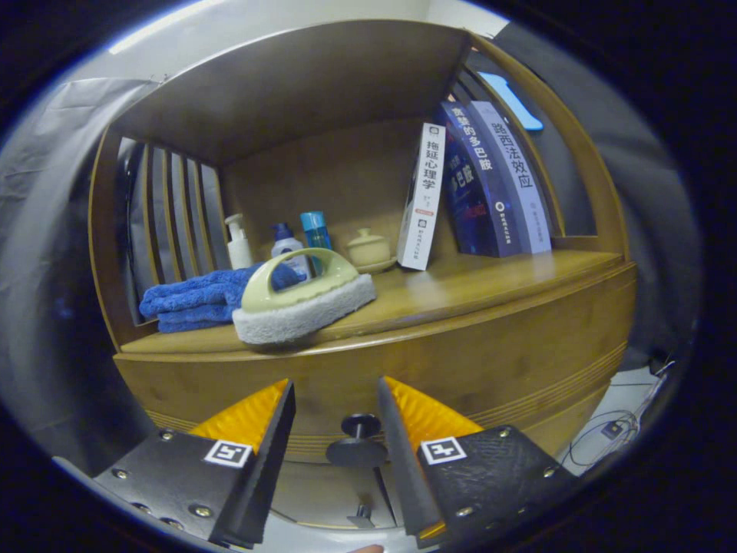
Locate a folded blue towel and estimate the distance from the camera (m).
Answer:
[195, 300], 0.208 m

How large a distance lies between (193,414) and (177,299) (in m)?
0.138

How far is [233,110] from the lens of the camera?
28.6 centimetres

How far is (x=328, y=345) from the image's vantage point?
0.147 metres

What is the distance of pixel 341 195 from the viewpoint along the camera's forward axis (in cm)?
49.7

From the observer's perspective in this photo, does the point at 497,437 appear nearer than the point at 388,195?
Yes

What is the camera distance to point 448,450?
61mm

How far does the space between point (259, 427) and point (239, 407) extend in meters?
0.021

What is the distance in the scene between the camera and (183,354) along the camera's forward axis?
0.158m

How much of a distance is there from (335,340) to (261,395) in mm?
60

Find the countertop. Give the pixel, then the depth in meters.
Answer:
[472,287], 0.183 meters

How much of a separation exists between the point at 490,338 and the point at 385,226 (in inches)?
15.72

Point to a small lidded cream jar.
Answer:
(368, 250)

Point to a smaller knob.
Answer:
[364,510]

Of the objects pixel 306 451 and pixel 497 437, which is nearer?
pixel 497 437

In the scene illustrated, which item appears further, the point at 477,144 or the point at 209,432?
the point at 477,144

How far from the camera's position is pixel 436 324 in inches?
5.73

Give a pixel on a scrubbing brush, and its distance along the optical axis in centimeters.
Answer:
(303, 296), 15.7 centimeters

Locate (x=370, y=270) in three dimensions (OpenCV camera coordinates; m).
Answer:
(0.003, -0.010, 0.396)

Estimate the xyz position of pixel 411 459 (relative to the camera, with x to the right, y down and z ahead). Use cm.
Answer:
(1.7, 7.0, 6.2)

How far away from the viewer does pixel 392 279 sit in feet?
0.996

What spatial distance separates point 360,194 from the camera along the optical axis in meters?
0.496
